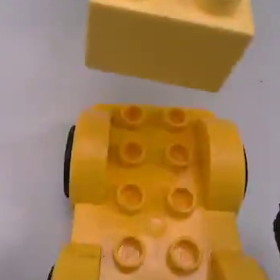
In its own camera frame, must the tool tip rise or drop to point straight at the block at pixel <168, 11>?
Up, toward the block at pixel <168, 11>.

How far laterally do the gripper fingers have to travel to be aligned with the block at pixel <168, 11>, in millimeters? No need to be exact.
Something like 8 mm right.

